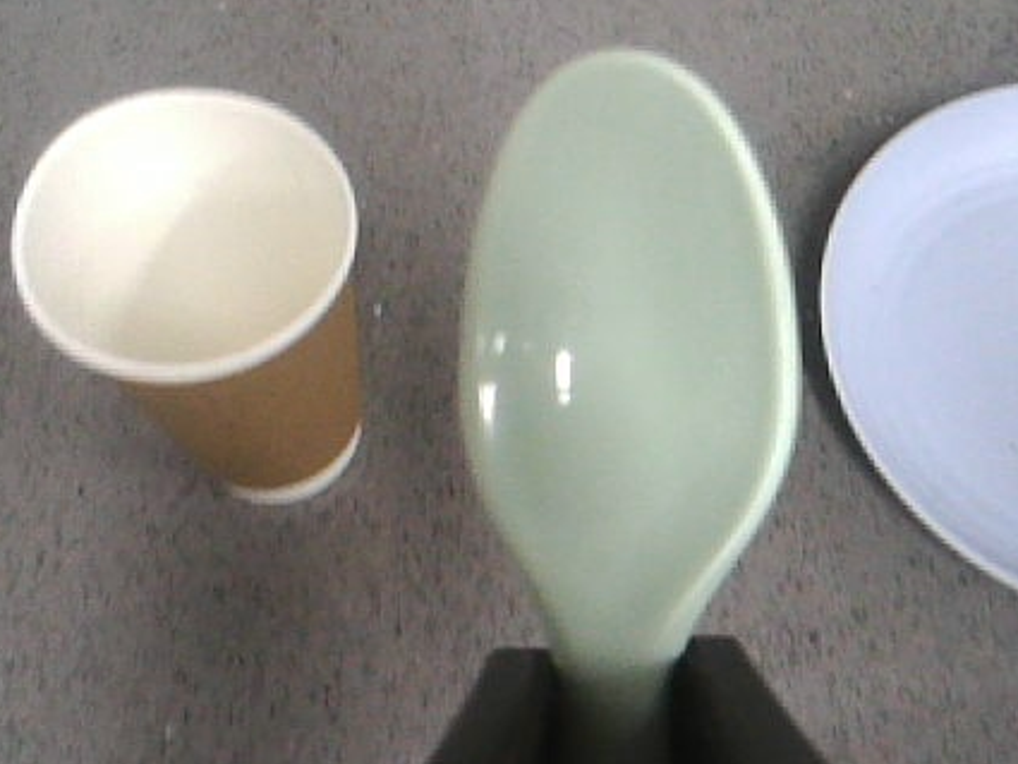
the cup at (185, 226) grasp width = 8.2cm
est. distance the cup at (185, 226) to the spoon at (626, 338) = 28.7cm
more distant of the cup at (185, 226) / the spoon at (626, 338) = the cup
